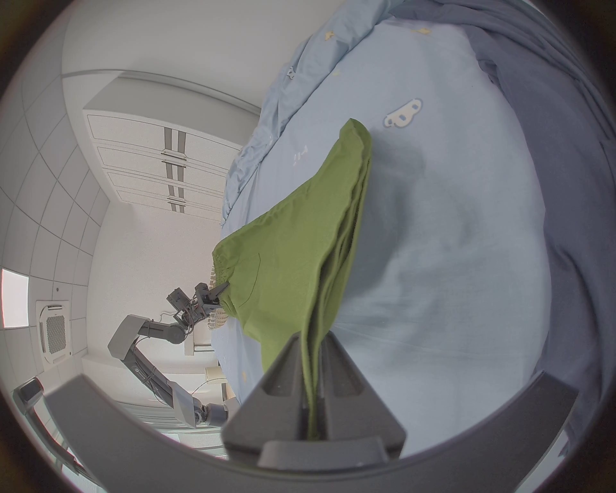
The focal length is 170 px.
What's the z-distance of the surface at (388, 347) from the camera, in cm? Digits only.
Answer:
12
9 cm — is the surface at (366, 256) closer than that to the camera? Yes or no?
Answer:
No.
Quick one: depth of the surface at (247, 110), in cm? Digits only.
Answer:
123
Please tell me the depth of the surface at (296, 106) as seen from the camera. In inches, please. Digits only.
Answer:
16
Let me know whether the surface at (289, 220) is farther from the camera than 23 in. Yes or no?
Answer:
No.
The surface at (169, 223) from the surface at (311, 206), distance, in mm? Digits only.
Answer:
2893
